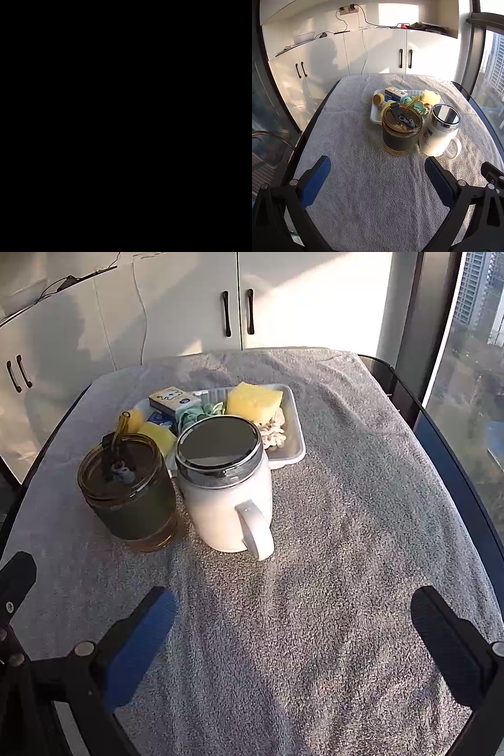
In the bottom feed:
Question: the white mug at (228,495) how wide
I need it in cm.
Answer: Approx. 8.0 cm.

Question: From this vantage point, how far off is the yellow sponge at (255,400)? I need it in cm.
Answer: Approx. 37.1 cm.

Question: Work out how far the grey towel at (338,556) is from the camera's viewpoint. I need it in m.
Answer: Approx. 0.297 m.

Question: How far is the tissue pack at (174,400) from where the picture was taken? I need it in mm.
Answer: Approx. 388 mm.

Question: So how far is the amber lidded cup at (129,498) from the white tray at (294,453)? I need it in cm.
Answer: Approx. 20.6 cm.

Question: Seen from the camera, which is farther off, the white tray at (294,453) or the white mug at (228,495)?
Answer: The white tray.

